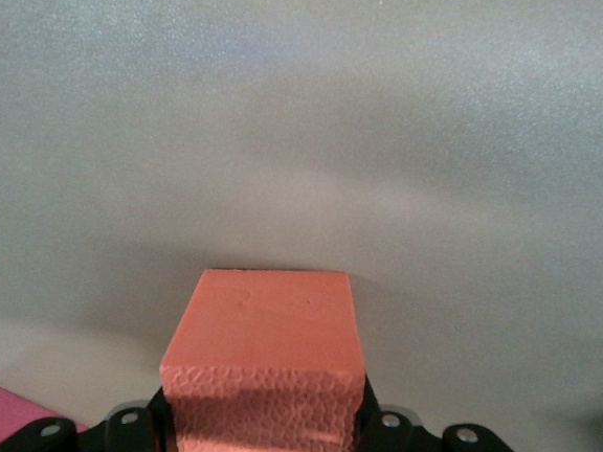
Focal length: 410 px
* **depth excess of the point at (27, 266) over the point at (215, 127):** 2.4 centimeters
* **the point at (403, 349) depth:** 18.1 centimeters
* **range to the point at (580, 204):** 15.5 centimeters
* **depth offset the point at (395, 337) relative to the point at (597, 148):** 3.1 centimeters
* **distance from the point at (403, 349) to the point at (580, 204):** 9.2 centimeters
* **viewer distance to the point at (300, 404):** 11.6 centimeters
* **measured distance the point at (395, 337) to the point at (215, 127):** 11.7 centimeters
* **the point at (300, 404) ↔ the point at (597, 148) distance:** 13.7 centimeters
